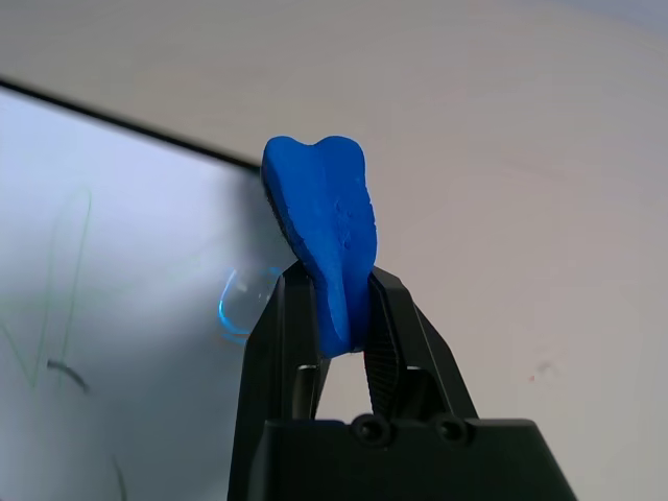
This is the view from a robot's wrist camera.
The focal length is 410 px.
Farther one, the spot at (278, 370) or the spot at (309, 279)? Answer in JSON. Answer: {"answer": "spot at (309, 279)"}
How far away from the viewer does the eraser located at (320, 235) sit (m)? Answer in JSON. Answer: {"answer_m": 0.117}
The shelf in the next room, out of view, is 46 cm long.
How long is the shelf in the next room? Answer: 46 cm
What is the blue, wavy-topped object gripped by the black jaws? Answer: A whiteboard eraser
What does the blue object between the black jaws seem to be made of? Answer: It seems to be made of soft foam or rubber.
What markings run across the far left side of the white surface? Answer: Thin, faint green lines
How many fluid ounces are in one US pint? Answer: There are 16 US fluid ounces in one US pint.
